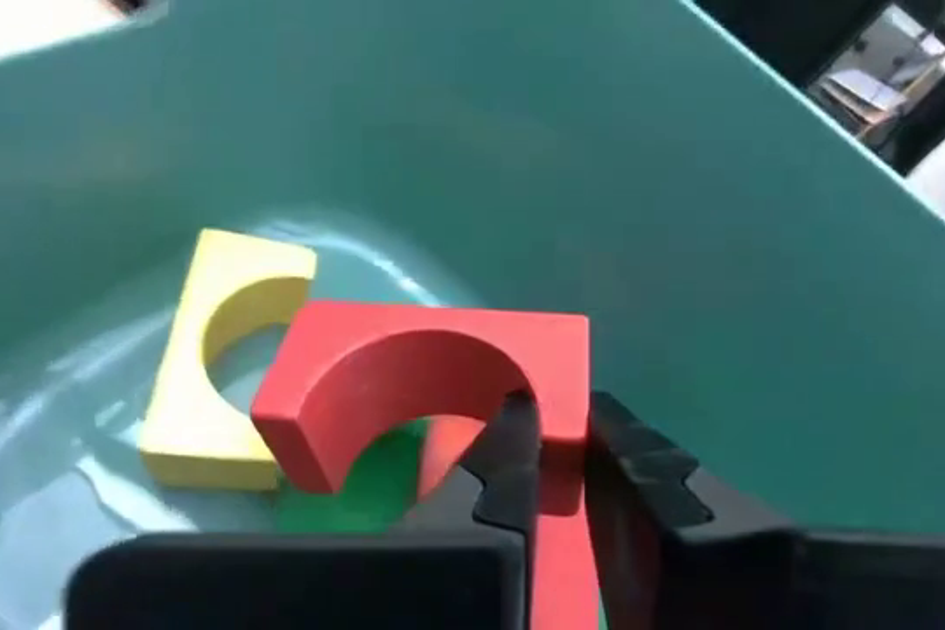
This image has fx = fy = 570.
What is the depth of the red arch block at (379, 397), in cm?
10.3
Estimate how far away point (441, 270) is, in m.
0.197
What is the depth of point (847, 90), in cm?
267.5
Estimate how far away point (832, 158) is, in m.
0.122
